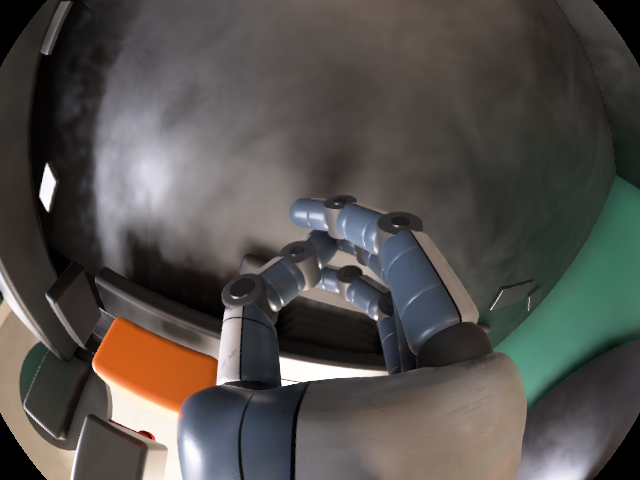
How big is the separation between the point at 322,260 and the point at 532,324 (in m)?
0.469

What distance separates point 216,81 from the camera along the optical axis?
3.79 inches

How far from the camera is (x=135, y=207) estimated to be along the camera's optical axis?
134 millimetres

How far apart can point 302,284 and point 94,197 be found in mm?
210

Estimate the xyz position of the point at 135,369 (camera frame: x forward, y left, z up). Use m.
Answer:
(0.091, 0.123, -0.087)

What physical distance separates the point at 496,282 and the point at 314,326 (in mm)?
224

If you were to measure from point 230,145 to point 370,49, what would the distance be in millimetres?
103

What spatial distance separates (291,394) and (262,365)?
0.117ft

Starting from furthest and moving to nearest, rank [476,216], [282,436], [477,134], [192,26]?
[476,216] > [477,134] > [192,26] > [282,436]

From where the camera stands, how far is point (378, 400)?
0.027 m

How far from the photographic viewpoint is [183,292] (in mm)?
184

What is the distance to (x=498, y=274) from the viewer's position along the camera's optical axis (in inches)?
7.71

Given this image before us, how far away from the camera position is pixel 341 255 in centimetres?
16.7

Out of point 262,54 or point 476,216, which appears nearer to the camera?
point 262,54

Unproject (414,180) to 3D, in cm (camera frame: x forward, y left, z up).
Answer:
(13.7, -6.5, 4.1)

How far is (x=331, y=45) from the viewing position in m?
0.090

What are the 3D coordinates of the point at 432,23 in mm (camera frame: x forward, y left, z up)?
(77, -72, 138)

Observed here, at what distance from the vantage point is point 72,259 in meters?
0.157

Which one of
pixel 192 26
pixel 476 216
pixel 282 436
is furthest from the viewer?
pixel 476 216

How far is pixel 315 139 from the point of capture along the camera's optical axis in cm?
12.1

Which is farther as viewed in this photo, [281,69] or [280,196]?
[280,196]

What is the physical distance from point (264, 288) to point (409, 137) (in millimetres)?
122

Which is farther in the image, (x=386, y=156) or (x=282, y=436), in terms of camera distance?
(x=386, y=156)
